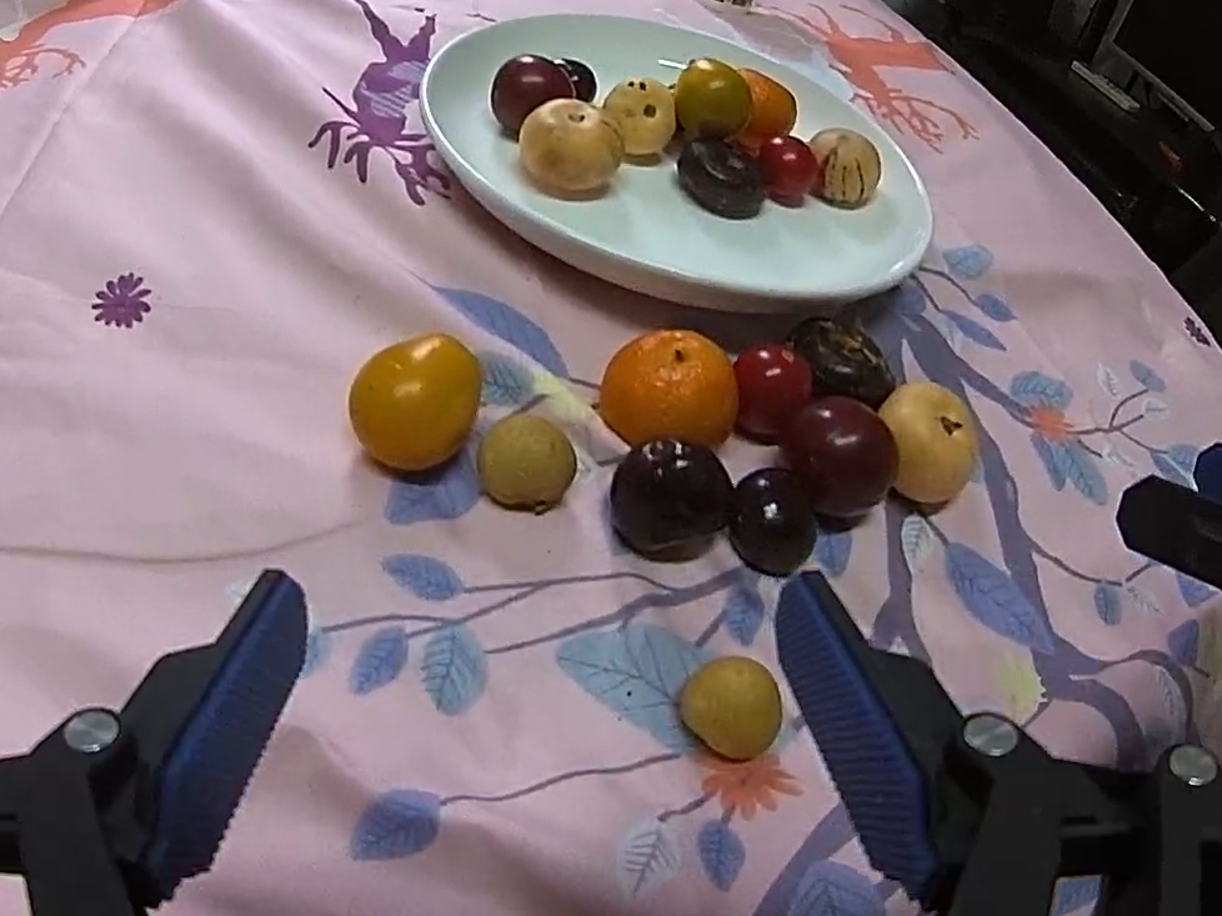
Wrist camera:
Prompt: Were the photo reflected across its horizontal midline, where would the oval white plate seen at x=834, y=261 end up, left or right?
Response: Right

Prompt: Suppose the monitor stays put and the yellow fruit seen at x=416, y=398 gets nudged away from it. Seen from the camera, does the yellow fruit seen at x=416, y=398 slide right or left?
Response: Left

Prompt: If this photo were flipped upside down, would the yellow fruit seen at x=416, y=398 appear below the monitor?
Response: No

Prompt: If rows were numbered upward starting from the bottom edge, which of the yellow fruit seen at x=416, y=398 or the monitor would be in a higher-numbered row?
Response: The monitor

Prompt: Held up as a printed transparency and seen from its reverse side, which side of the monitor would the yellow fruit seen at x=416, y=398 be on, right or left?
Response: Right

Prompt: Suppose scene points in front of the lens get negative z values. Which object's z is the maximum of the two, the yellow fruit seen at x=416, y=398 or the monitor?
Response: The yellow fruit

